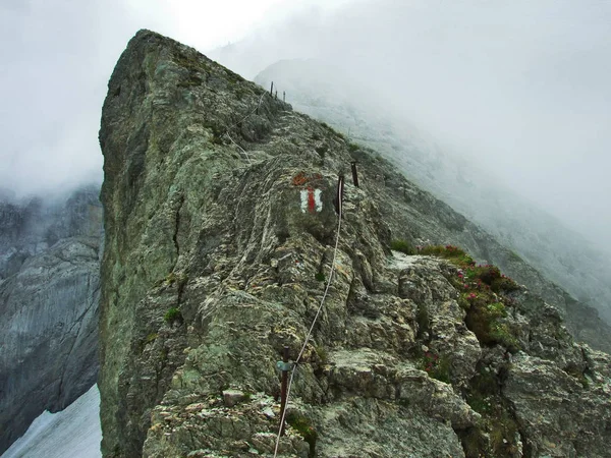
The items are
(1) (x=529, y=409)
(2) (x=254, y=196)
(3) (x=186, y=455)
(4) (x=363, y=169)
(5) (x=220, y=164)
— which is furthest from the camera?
(4) (x=363, y=169)

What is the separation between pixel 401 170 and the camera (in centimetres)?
5494

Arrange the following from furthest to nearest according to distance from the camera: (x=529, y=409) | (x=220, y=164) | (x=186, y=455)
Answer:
(x=220, y=164)
(x=529, y=409)
(x=186, y=455)

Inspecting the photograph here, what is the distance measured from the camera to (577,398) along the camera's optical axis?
1423 cm

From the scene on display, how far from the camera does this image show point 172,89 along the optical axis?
97.1 ft

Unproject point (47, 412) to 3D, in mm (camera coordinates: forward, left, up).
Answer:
(79312, 41861, -29807)

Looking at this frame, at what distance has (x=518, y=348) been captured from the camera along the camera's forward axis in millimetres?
15477

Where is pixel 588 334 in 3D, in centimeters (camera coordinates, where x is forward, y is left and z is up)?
(3638, -2102, -784)

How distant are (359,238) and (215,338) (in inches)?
267

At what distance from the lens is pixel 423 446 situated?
10.9 meters

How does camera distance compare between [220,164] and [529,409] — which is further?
[220,164]

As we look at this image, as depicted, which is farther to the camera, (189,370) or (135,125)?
(135,125)

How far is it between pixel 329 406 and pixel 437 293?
22.7 feet

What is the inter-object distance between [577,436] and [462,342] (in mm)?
3838

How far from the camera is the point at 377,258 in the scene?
16781 millimetres

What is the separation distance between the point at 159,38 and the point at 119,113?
609 centimetres

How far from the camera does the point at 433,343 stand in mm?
14273

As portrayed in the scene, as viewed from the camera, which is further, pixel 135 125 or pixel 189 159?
pixel 135 125

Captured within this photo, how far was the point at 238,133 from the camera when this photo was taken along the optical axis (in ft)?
94.2

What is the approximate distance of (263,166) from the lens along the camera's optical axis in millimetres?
19453

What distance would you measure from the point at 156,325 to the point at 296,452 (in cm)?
773

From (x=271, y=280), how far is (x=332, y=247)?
8.21ft

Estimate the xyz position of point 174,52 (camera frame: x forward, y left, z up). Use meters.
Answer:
(33.53, 8.97, 12.11)
